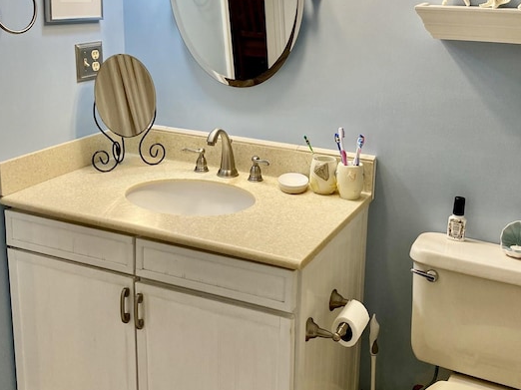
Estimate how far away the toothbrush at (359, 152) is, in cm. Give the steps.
Opposite edges: (362, 134), (356, 166)
Real size parallel to the image plane ≈ 9.9 cm
Size in pixels = √((362 - 356)² + (166 - 134)²) = 33 px
Focal length ≈ 660 px
Depth = focal length × real size / size in pixels = 660 × 9.9 / 33 = 198.0 cm
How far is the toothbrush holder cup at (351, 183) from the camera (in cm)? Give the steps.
Opposite edges: (350, 164), (350, 200)
Real size parallel to the image plane ≈ 11.0 cm
Size in pixels = 200 - 164 = 36 px
Depth = focal length × real size / size in pixels = 660 × 11.0 / 36 = 201.7 cm
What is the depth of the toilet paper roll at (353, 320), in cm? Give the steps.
Opposite edges: (361, 303), (338, 344)
Real size parallel to the image plane ≈ 12.4 cm
Size in pixels = √((361 - 338)² + (344 - 303)²) = 47 px
Depth = focal length × real size / size in pixels = 660 × 12.4 / 47 = 174.1 cm
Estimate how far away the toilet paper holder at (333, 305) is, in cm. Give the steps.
Opposite edges: (334, 289), (334, 340)
Real size parallel to the image plane ≈ 13.6 cm
Size in pixels = 340 - 289 = 51 px
Depth = focal length × real size / size in pixels = 660 × 13.6 / 51 = 176.0 cm
